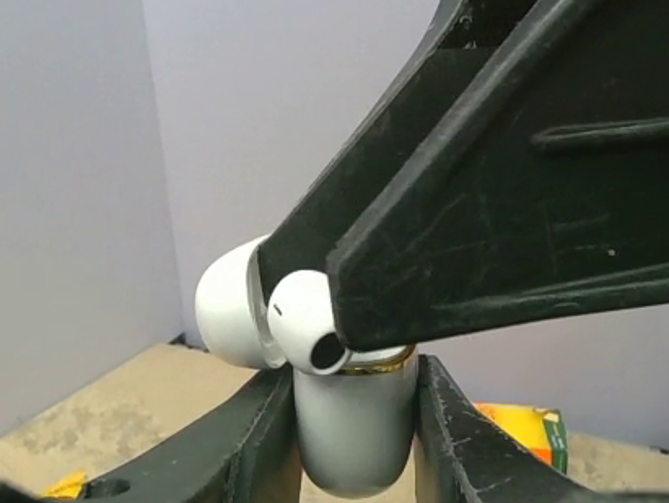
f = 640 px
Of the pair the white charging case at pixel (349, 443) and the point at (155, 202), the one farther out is the point at (155, 202).
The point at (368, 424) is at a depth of 4.2 in.
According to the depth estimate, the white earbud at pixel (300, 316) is 4.1 in from the camera.
